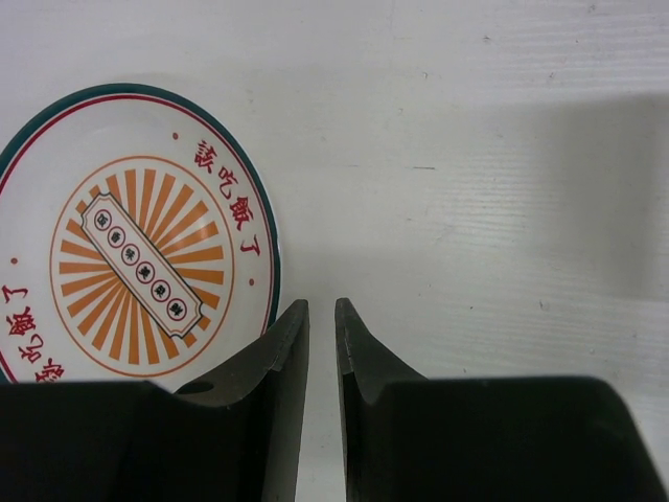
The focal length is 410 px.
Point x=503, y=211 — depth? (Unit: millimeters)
184 millimeters
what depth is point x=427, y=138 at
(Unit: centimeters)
19.2 centimeters
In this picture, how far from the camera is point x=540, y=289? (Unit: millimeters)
180 millimeters
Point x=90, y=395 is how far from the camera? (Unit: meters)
0.033 meters
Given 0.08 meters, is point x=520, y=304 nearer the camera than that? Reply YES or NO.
NO
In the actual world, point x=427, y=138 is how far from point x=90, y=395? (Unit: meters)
0.182 meters
